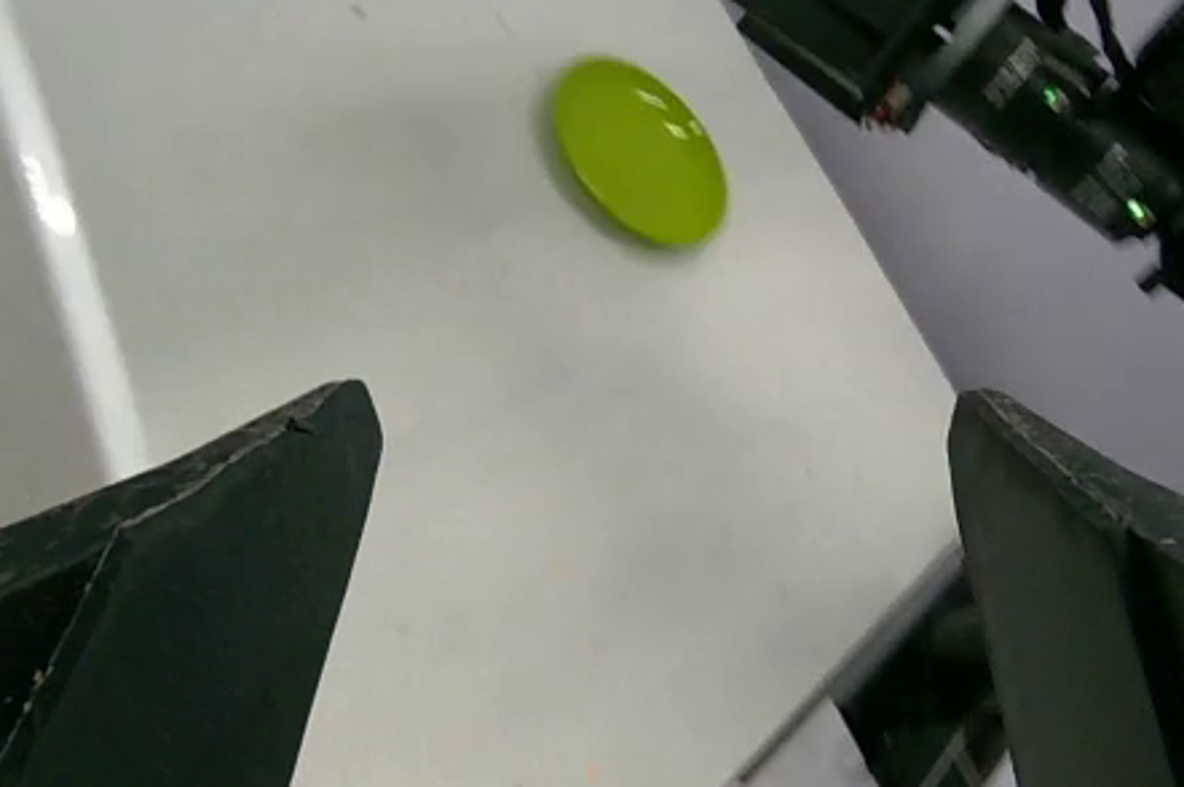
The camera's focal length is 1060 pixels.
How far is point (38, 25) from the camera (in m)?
0.476
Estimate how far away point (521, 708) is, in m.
0.484
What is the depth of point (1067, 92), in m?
0.431
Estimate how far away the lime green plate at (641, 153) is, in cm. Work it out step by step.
Actual size ≈ 14.8 cm
Opposite edges: (564, 75), (716, 227)
Size in the image = √((716 − 564)² + (227 − 75)²) = 215 px
Distance = focal length × actual size ÷ size in the image = 1060 × 14.8 ÷ 215 = 73.0 cm
